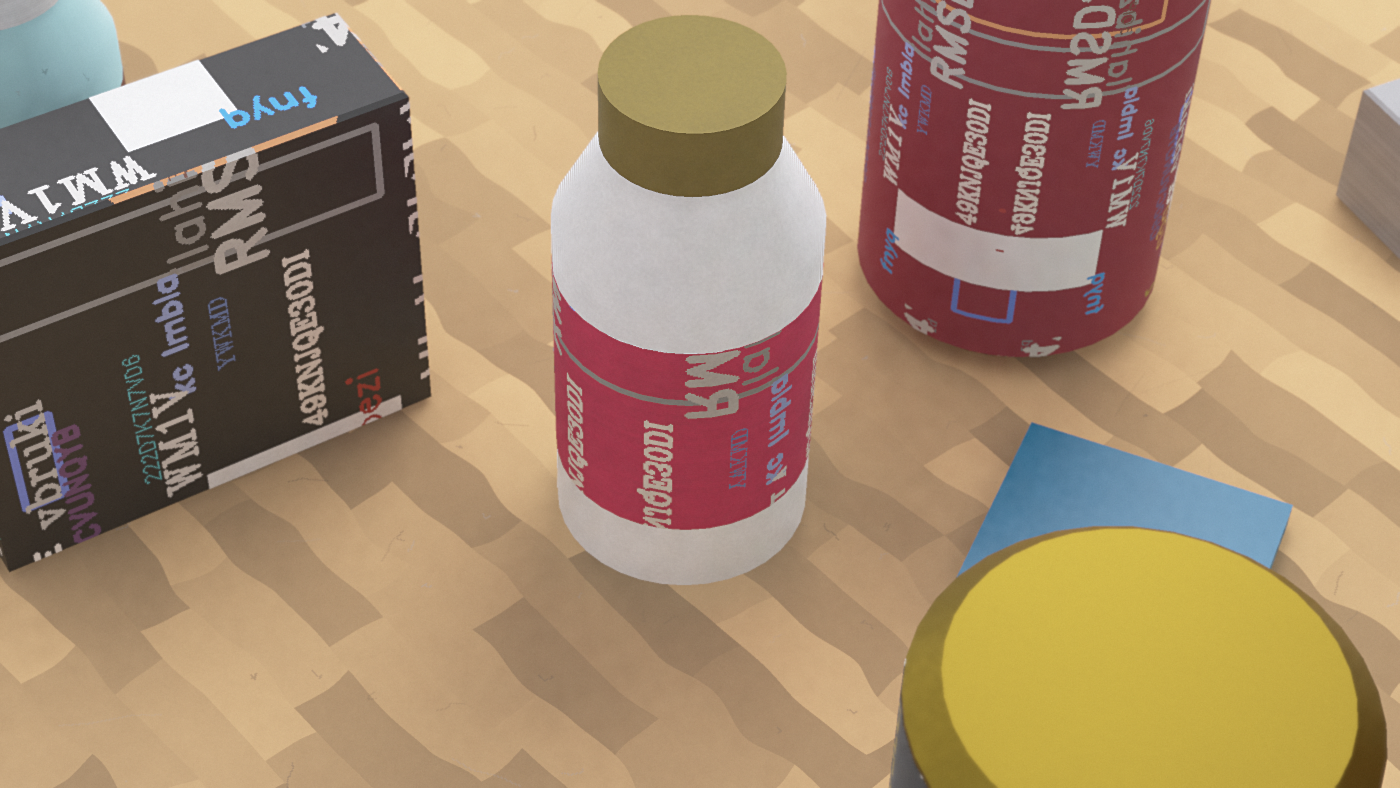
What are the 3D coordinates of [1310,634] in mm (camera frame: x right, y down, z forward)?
(68, 27, 288)

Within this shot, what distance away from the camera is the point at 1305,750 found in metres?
0.28

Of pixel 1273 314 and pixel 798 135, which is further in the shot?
pixel 798 135

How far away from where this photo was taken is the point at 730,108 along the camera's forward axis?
40.6cm

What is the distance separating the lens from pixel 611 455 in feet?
1.47

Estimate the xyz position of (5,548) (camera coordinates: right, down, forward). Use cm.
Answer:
(-12.3, 2.7, 45.9)

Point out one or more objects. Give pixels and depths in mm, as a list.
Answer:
- bottle (686, 308): 417 mm

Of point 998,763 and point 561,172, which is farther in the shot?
point 561,172

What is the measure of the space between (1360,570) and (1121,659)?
201 mm

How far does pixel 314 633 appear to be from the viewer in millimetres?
456

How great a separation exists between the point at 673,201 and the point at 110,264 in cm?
9.6

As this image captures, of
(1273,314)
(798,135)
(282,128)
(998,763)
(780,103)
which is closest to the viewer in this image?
(998,763)

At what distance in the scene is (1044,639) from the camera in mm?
287

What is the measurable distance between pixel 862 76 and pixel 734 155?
0.17 m

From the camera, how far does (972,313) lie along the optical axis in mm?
494

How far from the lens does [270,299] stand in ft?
1.50

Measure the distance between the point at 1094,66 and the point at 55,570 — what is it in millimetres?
204

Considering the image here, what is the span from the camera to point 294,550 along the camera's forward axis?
1.541ft
